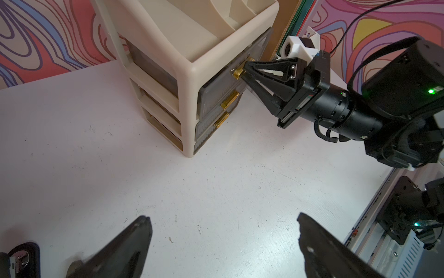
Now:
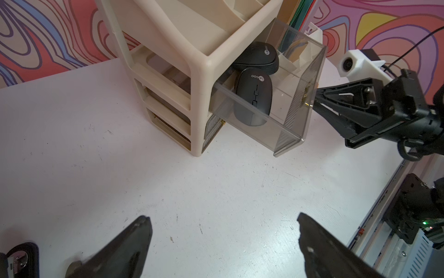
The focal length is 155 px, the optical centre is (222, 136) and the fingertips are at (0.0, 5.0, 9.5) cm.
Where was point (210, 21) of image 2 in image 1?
[204, 28]
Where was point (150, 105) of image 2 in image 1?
[145, 104]
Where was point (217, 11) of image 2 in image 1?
[211, 19]
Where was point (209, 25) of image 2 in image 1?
[202, 32]
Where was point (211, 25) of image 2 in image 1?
[204, 31]
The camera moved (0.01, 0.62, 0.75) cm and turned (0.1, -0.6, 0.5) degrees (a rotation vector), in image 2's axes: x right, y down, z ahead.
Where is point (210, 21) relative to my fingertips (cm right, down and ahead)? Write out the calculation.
In image 1: (204, 28)
Lens distortion: small
Corrected for the turn = (204, 28) rotated by (-0.1, 0.6, -0.5) degrees = (205, 29)
Parallax in y = 29 − 21 = 8 px, too small to triangulate
Depth by eye ≈ 20.9 cm
Right of the camera ≈ -1.6 cm
Down from the camera ≈ -14.5 cm
From the fingertips = (right, down, depth) − fingertips = (-1.6, -14.5, 20.9) − (0.0, 5.0, 9.5) = (-1.6, -19.5, 11.4) cm
Between the fingers? no
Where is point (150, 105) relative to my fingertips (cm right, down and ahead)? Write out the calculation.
In image 1: (145, 104)
Lens distortion: small
Corrected for the turn = (145, 104) rotated by (-0.1, 0.6, -0.5) degrees = (147, 105)
Parallax in x = 147 − 150 = -3 px, too small to triangulate
Depth by eye ≈ 29.8 cm
Right of the camera ≈ -13.9 cm
Down from the camera ≈ -5.6 cm
From the fingertips = (right, down, depth) − fingertips = (-13.9, -5.6, 29.8) − (0.0, 5.0, 9.5) = (-13.9, -10.6, 20.3) cm
Between the fingers? no
